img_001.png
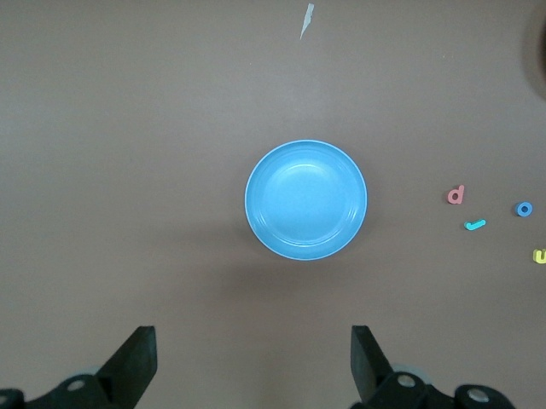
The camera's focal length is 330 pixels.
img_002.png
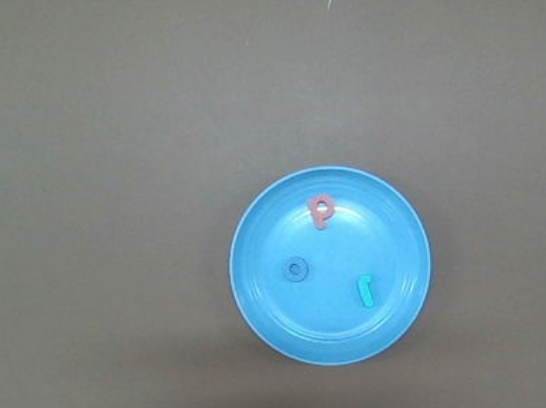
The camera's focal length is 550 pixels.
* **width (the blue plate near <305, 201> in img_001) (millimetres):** 197
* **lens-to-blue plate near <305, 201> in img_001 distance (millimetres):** 553
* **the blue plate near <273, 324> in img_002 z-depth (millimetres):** 551
